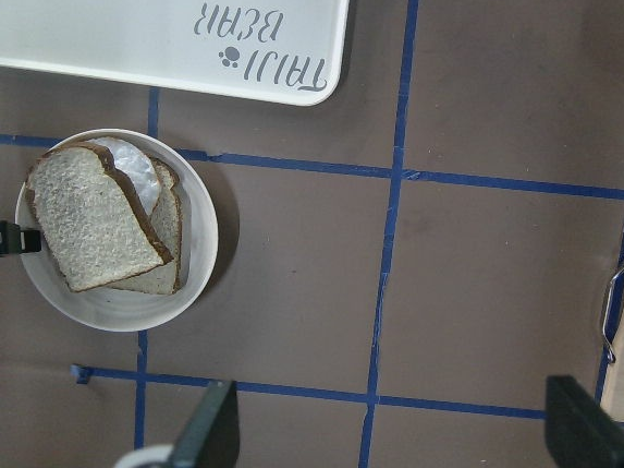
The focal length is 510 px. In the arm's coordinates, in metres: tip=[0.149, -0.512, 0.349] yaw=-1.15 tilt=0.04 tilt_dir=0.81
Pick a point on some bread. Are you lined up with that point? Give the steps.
Bread: pixel (102, 241)
Where the gripper would land: (369, 238)
Error right in the image ≈ -0.253 m
Error up in the image ≈ 0.008 m
Image right, in the arm's axes = (cos(yaw), sin(yaw)) = (cos(-1.15), sin(-1.15)) = (0.408, -0.913)
Image up, in the arm's axes = (-sin(yaw), cos(yaw)) = (0.913, 0.408)
Move = error right × image right + error up × image up = -0.253 × (0.408, -0.913) + 0.008 × (0.913, 0.408) = (-0.096, 0.234) m
Target = tip + move = (0.149, -0.512) + (-0.096, 0.234) = (0.053, -0.278) m
Length of the move = √((-0.096)² + 0.234²) = 0.253 m
Lined up (within 0.02 m)? 0.253 ≥ 0.02, so no
